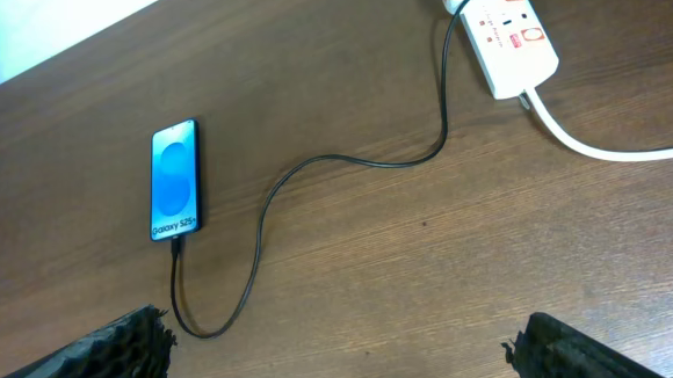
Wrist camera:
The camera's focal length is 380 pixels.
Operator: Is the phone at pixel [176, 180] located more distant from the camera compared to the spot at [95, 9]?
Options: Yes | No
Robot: No
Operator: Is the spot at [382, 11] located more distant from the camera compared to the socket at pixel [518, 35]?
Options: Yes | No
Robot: Yes
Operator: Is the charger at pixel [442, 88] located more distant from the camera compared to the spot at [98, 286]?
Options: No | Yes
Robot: No
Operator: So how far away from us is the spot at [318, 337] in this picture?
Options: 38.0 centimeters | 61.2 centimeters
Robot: 38.0 centimeters
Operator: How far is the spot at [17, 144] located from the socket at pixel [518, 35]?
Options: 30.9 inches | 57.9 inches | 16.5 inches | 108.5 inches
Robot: 30.9 inches
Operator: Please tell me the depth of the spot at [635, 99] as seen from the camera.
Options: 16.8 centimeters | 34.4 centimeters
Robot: 34.4 centimeters
